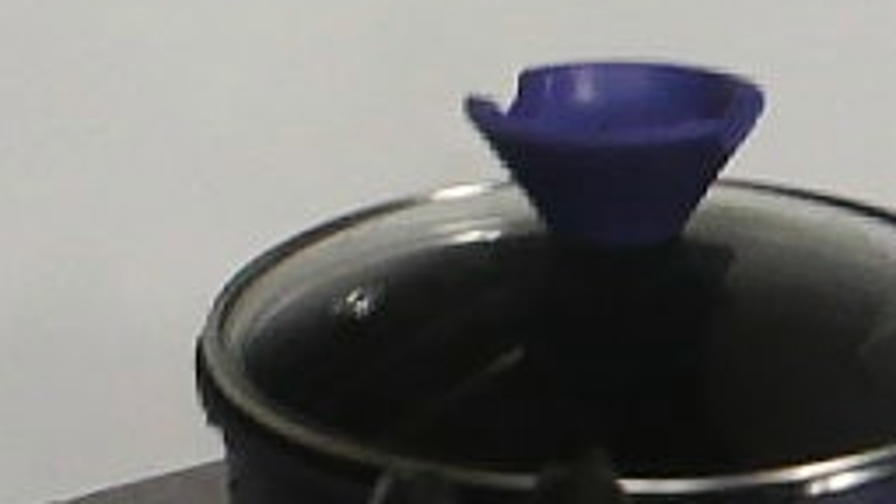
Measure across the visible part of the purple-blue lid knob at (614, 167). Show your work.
True span ≈ 3.9 cm
Endpoints: (614, 64), (614, 246)
Apparent span = 246 - 64 = 182 px
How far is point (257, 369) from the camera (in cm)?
33.7
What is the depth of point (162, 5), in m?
0.567
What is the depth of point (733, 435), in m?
0.298
